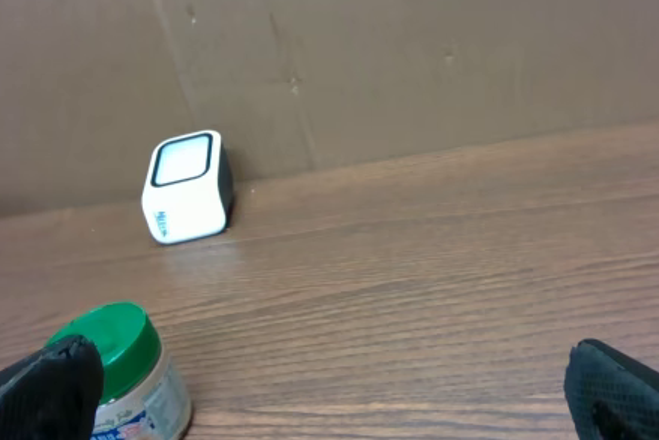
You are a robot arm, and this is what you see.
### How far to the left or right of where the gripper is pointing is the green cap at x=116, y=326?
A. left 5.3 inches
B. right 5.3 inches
A. left 5.3 inches

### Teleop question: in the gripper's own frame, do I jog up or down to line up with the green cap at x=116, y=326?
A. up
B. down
B. down

